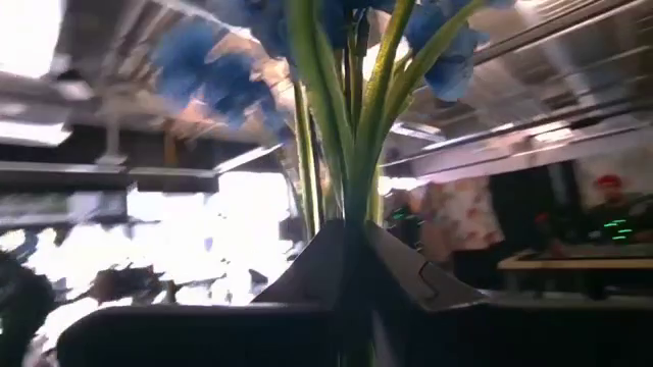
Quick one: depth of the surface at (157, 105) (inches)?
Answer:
around 149.8 inches
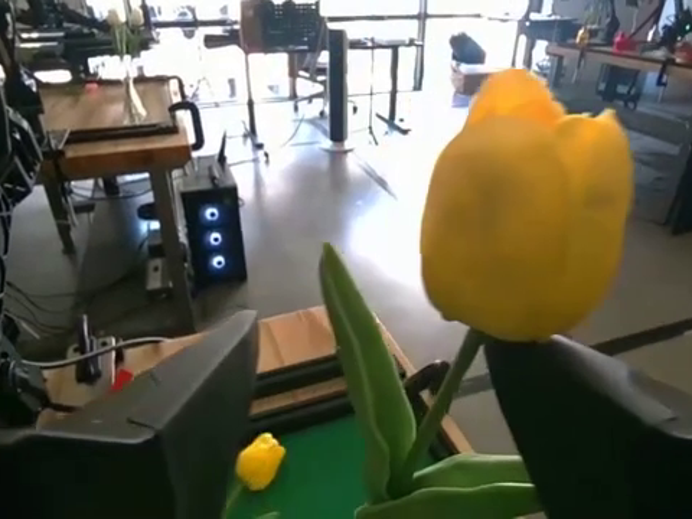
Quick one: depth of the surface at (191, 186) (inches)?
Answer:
around 75.2 inches
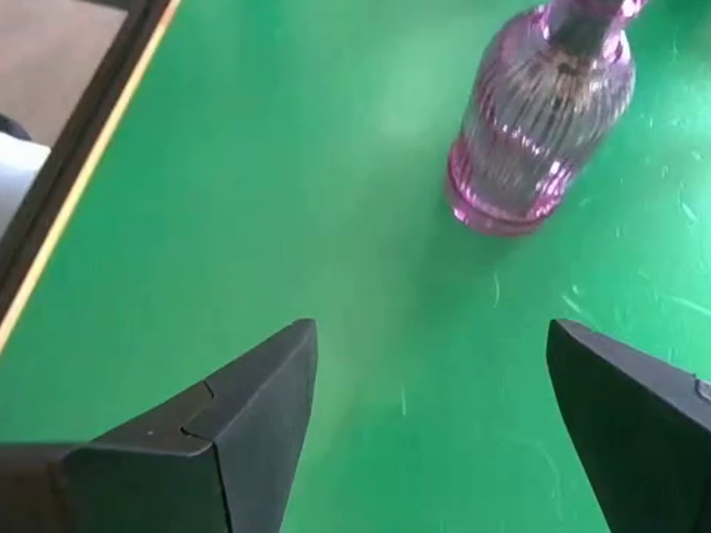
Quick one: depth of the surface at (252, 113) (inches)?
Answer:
around 11.1 inches
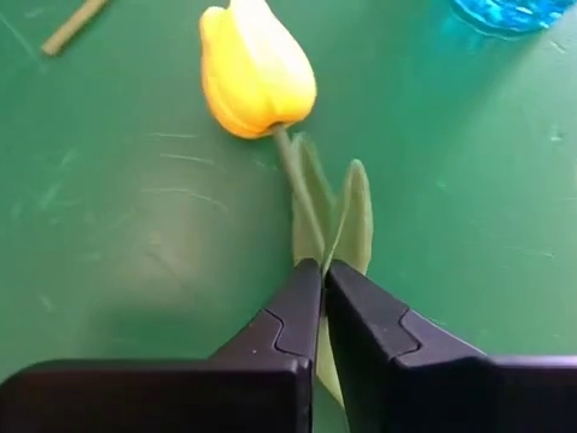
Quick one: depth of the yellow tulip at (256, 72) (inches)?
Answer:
around 4.6 inches
